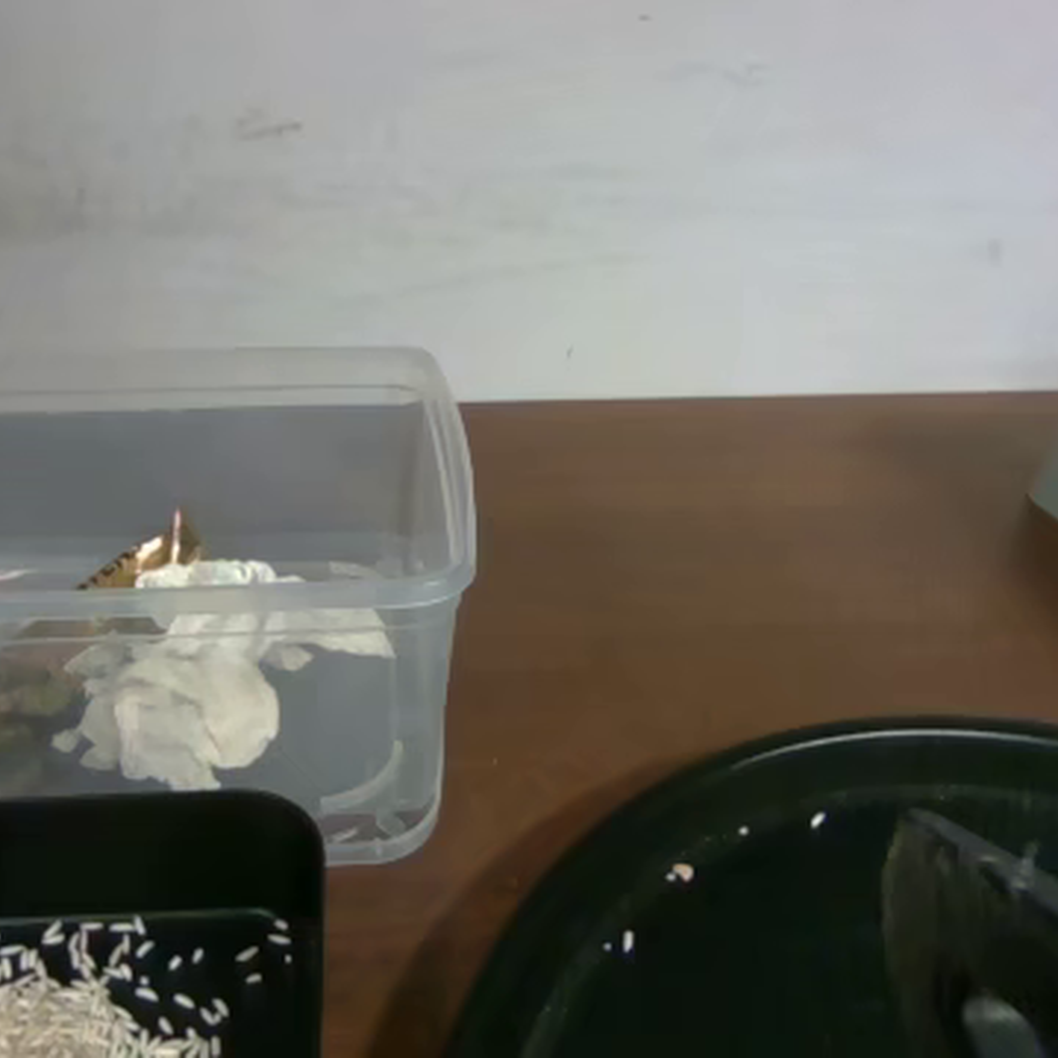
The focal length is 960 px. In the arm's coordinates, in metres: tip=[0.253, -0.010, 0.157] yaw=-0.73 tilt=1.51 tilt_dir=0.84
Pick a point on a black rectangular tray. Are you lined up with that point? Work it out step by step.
Black rectangular tray: at (72, 853)
Spot straight below the gripper: below the picture
Offset right in the picture ~ -0.102 m
Offset up in the picture ~ 0.127 m
Picture right, in the arm's axes = (cos(yaw), sin(yaw)) = (cos(-0.73), sin(-0.73)) = (0.745, -0.667)
Picture up, in the arm's axes = (-sin(yaw), cos(yaw)) = (0.667, 0.745)
Move = offset right * picture right + offset up * picture up = -0.102 * (0.745, -0.667) + 0.127 * (0.667, 0.745) = (0.009, 0.163) m
Target = tip + move = (0.253, -0.010) + (0.009, 0.163) = (0.262, 0.153) m
Length of the move = sqrt(0.009**2 + 0.163**2) = 0.163 m
Lined up (within 0.02 m)? 0.163 >= 0.02, so no
